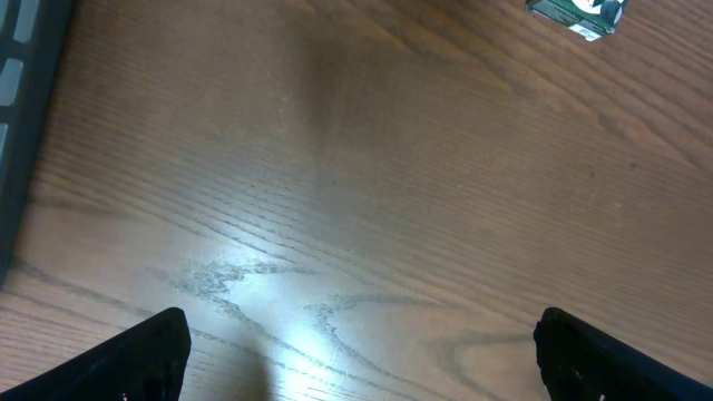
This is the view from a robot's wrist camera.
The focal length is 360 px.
How far must the end effector travel sideways and vertically to aim directly at the green box at <591, 17>? (Unit: inches) Answer: Right 6.6 inches and up 3.1 inches.
gripper pushed 5 inches where it points... still short of the green box at <591, 17>? True or false? Answer: True.
